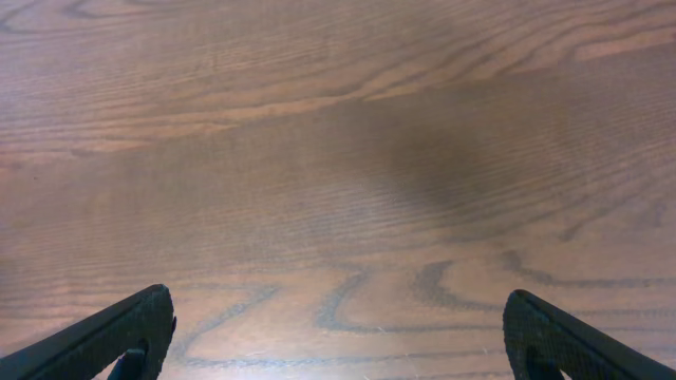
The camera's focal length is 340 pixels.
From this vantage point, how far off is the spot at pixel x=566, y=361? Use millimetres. 70 millimetres
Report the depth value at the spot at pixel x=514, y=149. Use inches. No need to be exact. 13 inches
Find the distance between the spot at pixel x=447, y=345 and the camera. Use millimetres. 281 millimetres
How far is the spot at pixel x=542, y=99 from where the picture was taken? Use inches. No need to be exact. 13 inches
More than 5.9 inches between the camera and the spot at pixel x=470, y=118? Yes
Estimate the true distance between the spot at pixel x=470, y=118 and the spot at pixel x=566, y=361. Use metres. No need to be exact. 0.31 metres
